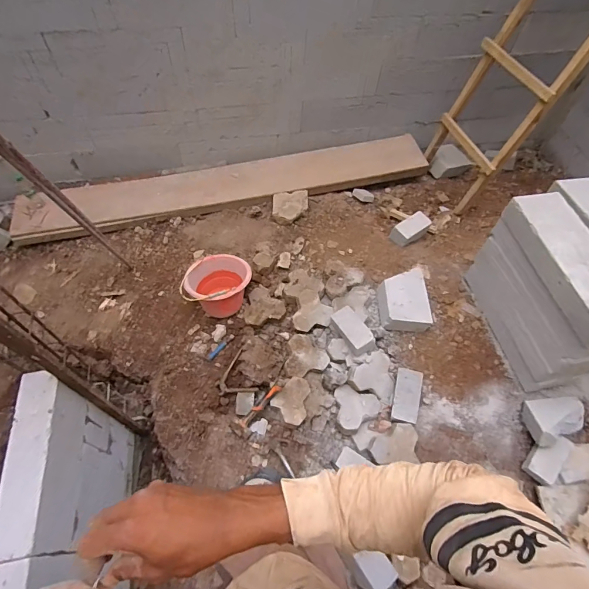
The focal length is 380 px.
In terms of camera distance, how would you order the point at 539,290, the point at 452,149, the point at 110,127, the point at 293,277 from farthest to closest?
the point at 452,149 → the point at 110,127 → the point at 293,277 → the point at 539,290

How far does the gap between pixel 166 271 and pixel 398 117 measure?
65.75 inches

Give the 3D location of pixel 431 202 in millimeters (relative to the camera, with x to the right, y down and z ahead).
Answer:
(802, -538, 2216)

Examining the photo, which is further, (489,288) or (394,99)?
(394,99)

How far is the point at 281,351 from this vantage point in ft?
5.39

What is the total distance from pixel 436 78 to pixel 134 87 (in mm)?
1649

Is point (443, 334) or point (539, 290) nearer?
point (539, 290)

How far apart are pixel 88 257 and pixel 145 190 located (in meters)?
0.51

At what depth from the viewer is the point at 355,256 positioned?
6.341 feet

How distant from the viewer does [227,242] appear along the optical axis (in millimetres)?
2013

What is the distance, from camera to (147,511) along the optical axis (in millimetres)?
333

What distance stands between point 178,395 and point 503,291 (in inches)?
56.79

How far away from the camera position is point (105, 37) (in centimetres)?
175.1

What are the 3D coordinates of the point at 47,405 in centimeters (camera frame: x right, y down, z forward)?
(-66.3, 29.8, 101.5)

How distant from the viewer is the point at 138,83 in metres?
1.92

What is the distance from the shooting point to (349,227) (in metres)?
2.07

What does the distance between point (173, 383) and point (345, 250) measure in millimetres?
1061

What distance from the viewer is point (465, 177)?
239.7 centimetres

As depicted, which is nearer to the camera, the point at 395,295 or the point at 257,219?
the point at 395,295

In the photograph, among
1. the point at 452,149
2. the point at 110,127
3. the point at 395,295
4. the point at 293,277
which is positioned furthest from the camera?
the point at 452,149

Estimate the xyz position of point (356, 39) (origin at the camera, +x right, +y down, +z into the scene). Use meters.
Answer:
(0.322, -1.317, 1.951)

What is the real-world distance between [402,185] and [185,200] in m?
1.30

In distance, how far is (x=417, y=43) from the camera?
2.01 m
